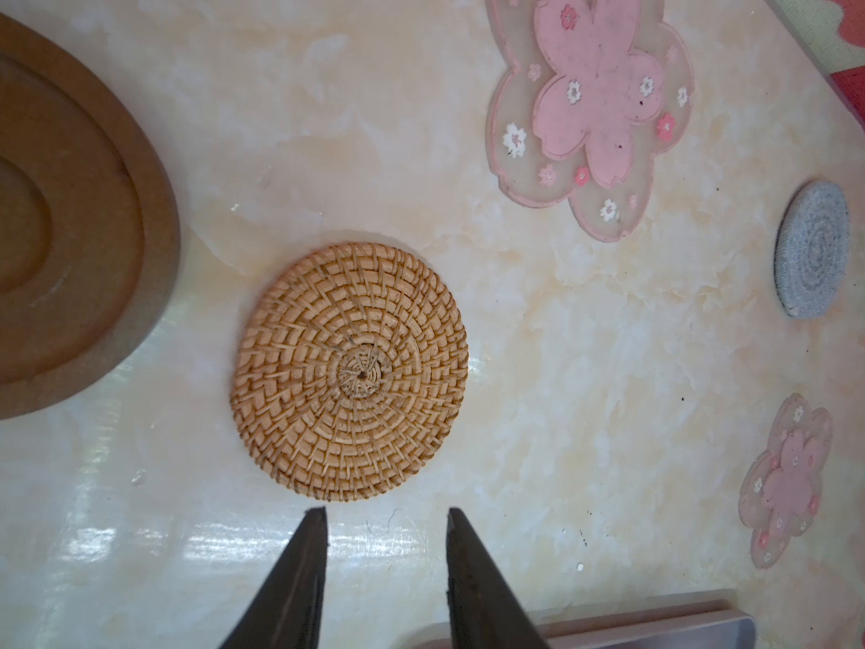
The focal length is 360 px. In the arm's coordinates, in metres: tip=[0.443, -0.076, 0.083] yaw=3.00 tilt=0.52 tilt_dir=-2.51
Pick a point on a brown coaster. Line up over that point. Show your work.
Brown coaster: at (351, 372)
Where the gripper would land: (323, 428)
Error right in the picture ~ 0.013 m
Error up in the picture ~ 0.021 m
Picture right, in the arm's axes = (cos(yaw), sin(yaw)) = (cos(3.00), sin(3.00)) = (-0.990, 0.141)
Picture up, in the arm's axes = (-sin(yaw), cos(yaw)) = (-0.141, -0.990)
Move = error right * picture right + error up * picture up = 0.013 * (-0.990, 0.141) + 0.021 * (-0.141, -0.990) = (-0.016, -0.019) m
Goal = tip + move = (0.443, -0.076) + (-0.016, -0.019) = (0.427, -0.095) m
Length of the move = sqrt((-0.016)**2 + (-0.019)**2) = 0.025 m
Already lined up (within 0.02 m)? 0.025 >= 0.02, so no
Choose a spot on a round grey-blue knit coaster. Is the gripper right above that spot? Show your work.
Round grey-blue knit coaster: at (812, 242)
Where the gripper would land: (323, 428)
Error right in the picture ~ 0.395 m
Error up in the picture ~ 0.084 m
Picture right, in the arm's axes = (cos(yaw), sin(yaw)) = (cos(3.00), sin(3.00)) = (-0.990, 0.141)
Picture up, in the arm's axes = (-sin(yaw), cos(yaw)) = (-0.141, -0.990)
Move = error right * picture right + error up * picture up = 0.395 * (-0.990, 0.141) + 0.084 * (-0.141, -0.990) = (-0.403, -0.027) m
Goal = tip + move = (0.443, -0.076) + (-0.403, -0.027) = (0.040, -0.103) m
Length of the move = sqrt((-0.403)**2 + (-0.027)**2) = 0.404 m
Lined up (within 0.02 m)? 0.404 >= 0.02, so no
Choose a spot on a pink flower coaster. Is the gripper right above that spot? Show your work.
Pink flower coaster: at (596, 84)
Where the gripper would land: (323, 428)
Error right in the picture ~ 0.151 m
Error up in the picture ~ 0.155 m
Picture right, in the arm's axes = (cos(yaw), sin(yaw)) = (cos(3.00), sin(3.00)) = (-0.990, 0.141)
Picture up, in the arm's axes = (-sin(yaw), cos(yaw)) = (-0.141, -0.990)
Move = error right * picture right + error up * picture up = 0.151 * (-0.990, 0.141) + 0.155 * (-0.141, -0.990) = (-0.171, -0.132) m
Goal = tip + move = (0.443, -0.076) + (-0.171, -0.132) = (0.272, -0.208) m
Length of the move = sqrt((-0.171)**2 + (-0.132)**2) = 0.216 m
Lined up (within 0.02 m)? 0.216 >= 0.02, so no
